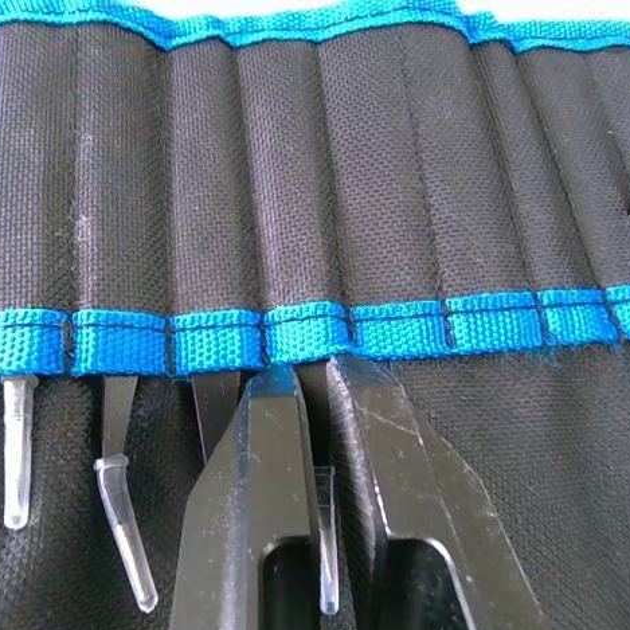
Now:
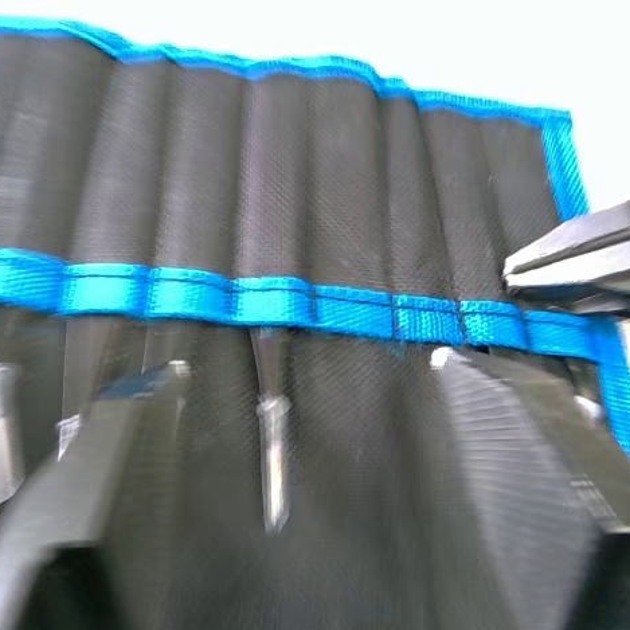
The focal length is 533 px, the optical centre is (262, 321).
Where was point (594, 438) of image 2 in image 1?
on the gripper
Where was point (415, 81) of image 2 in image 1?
[502, 8]
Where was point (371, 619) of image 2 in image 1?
out of view
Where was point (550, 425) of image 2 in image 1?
on the gripper
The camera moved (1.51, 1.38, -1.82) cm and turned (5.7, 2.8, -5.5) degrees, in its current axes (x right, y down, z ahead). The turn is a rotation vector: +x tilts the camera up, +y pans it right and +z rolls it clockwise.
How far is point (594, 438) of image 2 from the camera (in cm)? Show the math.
In image 1: it moves with the camera, so can't triangulate
Depth ≈ 7.0 cm
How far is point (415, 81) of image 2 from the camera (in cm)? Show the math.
In image 1: (502, 8)
Lens distortion: small
Corrected for the turn = (502, 8) rotated by (-5.7, -2.8, 5.5) degrees = (485, 102)
Disparity in x = 485 − 415 = 70 px
Pixels from centre = 485 − 262 = 223 px
Depth = (focal length × move right − pixels from centre × move ahead) ÷ disparity = (533 × 1.51 − 223 × (-1.82)) ÷ 70 = (804.83 − (-405.86)) ÷ 70 = 1210.69 ÷ 70 = 17.3 cm
